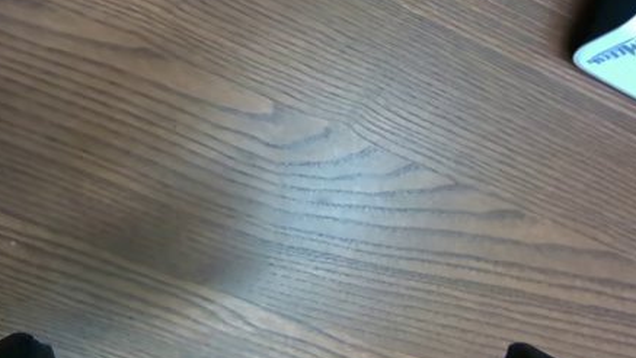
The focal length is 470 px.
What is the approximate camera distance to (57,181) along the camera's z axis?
0.865 ft

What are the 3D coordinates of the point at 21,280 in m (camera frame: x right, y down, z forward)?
(-0.175, 0.059, 0.259)

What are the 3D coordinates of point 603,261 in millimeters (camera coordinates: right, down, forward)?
(200, 59, 351)

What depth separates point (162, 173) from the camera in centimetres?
27.8

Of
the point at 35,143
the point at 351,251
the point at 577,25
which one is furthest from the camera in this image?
the point at 577,25

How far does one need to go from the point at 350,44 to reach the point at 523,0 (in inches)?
4.87

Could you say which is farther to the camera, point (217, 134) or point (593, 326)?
point (593, 326)

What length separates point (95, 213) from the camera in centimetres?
26.9

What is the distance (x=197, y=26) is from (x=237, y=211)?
11.4 centimetres

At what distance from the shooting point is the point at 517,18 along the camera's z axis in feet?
1.085

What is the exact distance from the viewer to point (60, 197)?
264 millimetres

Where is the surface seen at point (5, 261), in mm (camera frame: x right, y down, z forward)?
(-183, 48, 257)

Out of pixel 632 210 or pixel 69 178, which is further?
pixel 632 210

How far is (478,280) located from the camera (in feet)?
1.077

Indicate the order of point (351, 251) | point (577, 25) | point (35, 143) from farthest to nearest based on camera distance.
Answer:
point (577, 25) → point (351, 251) → point (35, 143)

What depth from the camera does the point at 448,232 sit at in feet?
1.058

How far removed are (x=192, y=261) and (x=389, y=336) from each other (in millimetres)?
138

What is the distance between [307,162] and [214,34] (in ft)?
0.316

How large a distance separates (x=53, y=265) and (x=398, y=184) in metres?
0.219

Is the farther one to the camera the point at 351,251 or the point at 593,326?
the point at 593,326

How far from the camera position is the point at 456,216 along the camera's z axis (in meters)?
0.323

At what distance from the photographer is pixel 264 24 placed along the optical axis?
29.1 centimetres

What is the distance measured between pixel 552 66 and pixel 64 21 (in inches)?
12.33
